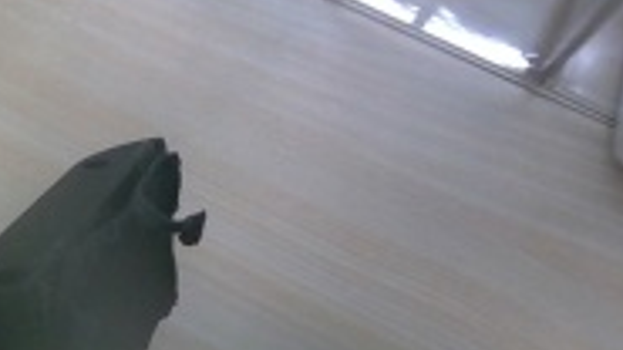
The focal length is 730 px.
- camera-to-point (267, 112) distance: 0.25m
- point (267, 143) z distance from camera: 0.25m
- nearer to lens (point (65, 230) / point (260, 206)): point (65, 230)
- depth reading for point (607, 85): 0.23m
- point (227, 314) observed depth: 0.25m
- camera-to-point (281, 139) distance: 0.25m
